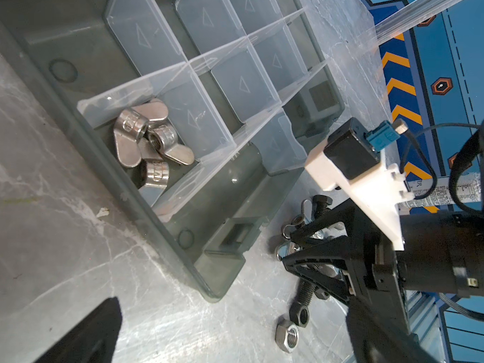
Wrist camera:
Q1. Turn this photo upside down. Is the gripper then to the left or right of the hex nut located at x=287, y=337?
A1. right

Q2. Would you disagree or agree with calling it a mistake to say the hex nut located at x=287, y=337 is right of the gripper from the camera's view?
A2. disagree

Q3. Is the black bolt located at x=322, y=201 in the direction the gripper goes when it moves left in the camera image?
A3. no

